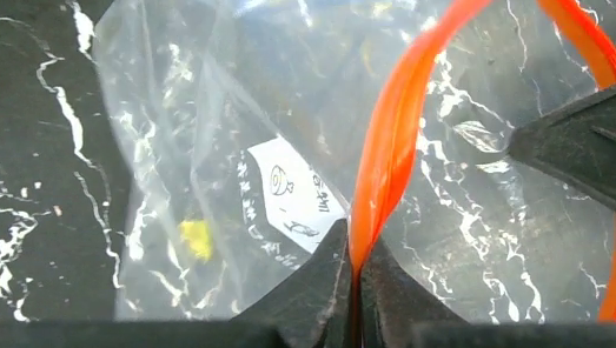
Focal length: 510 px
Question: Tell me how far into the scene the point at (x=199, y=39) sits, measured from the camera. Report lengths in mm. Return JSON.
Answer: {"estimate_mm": 372}

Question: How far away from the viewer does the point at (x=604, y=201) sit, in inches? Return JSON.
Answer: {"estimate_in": 6.6}

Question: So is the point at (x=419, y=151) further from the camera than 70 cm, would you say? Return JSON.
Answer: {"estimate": false}

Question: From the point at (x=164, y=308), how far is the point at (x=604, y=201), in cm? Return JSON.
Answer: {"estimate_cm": 31.3}

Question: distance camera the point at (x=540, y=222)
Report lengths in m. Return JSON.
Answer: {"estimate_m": 0.342}

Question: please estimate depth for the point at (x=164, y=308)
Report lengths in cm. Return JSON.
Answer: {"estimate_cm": 38.5}

